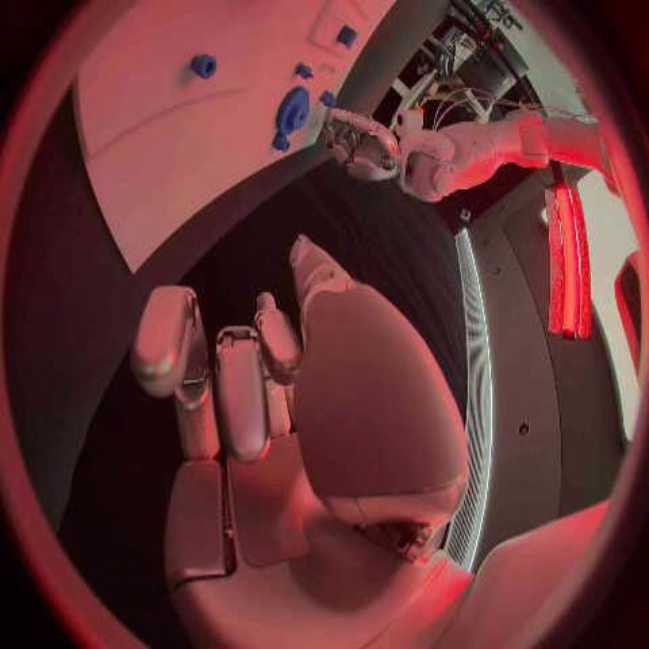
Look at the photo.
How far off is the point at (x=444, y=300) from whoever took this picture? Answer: Roughly 144.1 cm from the viewpoint.
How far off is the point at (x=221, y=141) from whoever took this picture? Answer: Roughly 13.6 cm from the viewpoint.
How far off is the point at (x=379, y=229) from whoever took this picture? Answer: Roughly 114.3 cm from the viewpoint.
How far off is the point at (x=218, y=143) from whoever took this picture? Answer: Roughly 13.5 cm from the viewpoint.
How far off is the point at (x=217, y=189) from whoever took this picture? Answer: Roughly 18.5 cm from the viewpoint.
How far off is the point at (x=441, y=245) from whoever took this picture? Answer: Roughly 172.4 cm from the viewpoint.
